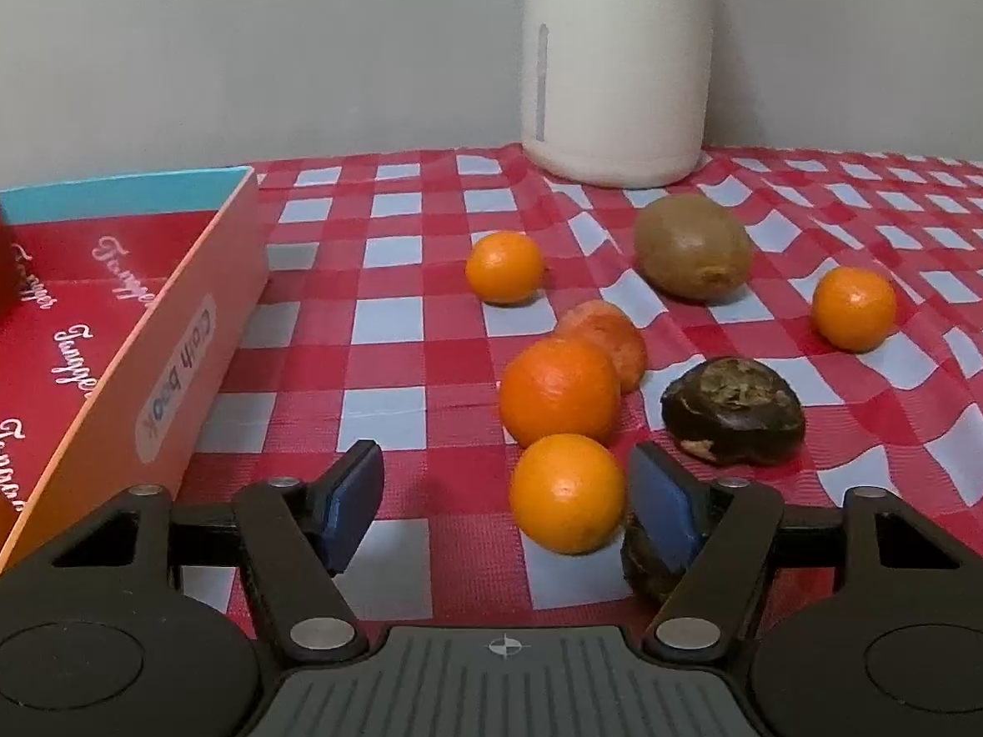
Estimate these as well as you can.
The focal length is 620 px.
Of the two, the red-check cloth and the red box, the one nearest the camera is the red box.
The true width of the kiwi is 55 millimeters.
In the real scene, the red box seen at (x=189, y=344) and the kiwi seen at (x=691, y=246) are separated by 198 millimeters, point to point.
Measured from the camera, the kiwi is 254 millimeters away.
